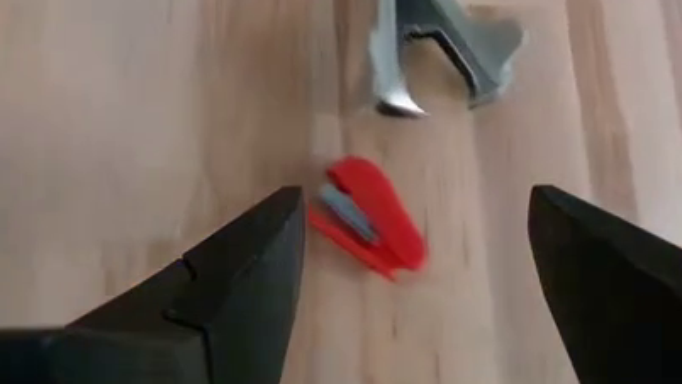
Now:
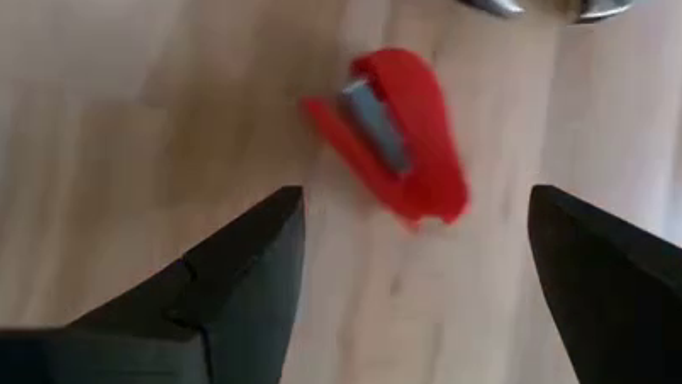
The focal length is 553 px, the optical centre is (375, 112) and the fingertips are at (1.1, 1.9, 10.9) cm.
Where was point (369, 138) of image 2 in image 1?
[345, 222]
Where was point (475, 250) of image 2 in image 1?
[450, 289]
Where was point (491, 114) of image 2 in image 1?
[436, 187]
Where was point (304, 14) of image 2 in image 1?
[285, 147]
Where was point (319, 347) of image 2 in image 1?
out of view
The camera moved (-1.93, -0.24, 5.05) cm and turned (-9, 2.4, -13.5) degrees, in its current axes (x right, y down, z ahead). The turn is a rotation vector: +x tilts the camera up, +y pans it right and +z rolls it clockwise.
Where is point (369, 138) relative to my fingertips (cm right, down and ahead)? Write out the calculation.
Same point in image 1: (345, 222)
Lens distortion: small
Without the rotation = (345, 222) rotated by (9, -2.4, 13.5) degrees = (308, 122)
Shift in x = 308 - 369 = -61 px
Pixels from centre = 308 - 375 = -67 px
Depth = (focal length × move right - pixels from centre × move ahead) / shift = (553 × (-1.93) - (-67) × 5.05) / (-61) = (-1067.29 - (-338.35)) / (-61) = -728.94 / (-61) = 11.9 cm
Right of the camera = (x - centre x) × depth / focal length = (369 - 375) × 11.9 / 553 = -0.1 cm
Down from the camera = (y - centre y) × depth / focal length = (138 - 112) × 11.9 / 553 = 0.6 cm
From the fingertips = (right, down, depth) - fingertips = (-0.1, 0.6, 11.9) - (1.1, 1.9, 10.9) = (-1.2, -1.3, 1.0) cm
Would closing now pinch that exact spot? maybe
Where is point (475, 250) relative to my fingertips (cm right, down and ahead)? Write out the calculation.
Same point in image 1: (450, 289)
Lens distortion: small
Without the rotation = (450, 289) rotated by (9, -2.4, 13.5) degrees = (393, 207)
Shift in x = 393 - 475 = -82 px
Pixels from centre = 393 - 375 = 18 px
Depth = (focal length × move right - pixels from centre × move ahead) / shift = (553 × (-1.93) - 18 × 5.05) / (-82) = (-1067.29 - 90.9) / (-82) = -1158.19 / (-82) = 14.1 cm
Right of the camera = (x - centre x) × depth / focal length = (475 - 375) × 14.1 / 553 = 2.5 cm
Down from the camera = (y - centre y) × depth / focal length = (250 - 112) × 14.1 / 553 = 3.5 cm
From the fingertips = (right, down, depth) - fingertips = (2.5, 3.5, 14.1) - (1.1, 1.9, 10.9) = (1.4, 1.6, 3.2) cm
Would closing now pinch that exact spot? no
